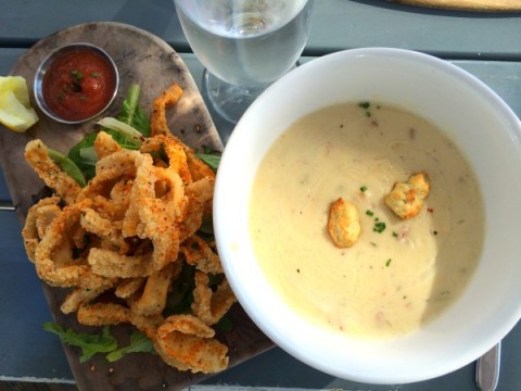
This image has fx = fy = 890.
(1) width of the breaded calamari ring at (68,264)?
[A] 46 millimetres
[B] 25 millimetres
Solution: [A]
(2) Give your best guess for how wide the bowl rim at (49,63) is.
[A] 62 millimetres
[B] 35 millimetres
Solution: [A]
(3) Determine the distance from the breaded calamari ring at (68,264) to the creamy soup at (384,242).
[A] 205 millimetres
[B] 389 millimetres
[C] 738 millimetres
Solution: [A]
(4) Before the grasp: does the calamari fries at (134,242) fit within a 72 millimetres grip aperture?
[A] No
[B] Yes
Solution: [A]
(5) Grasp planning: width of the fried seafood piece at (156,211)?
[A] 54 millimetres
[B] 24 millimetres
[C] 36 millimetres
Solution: [C]
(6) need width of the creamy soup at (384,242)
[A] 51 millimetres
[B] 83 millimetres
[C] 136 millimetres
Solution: [C]
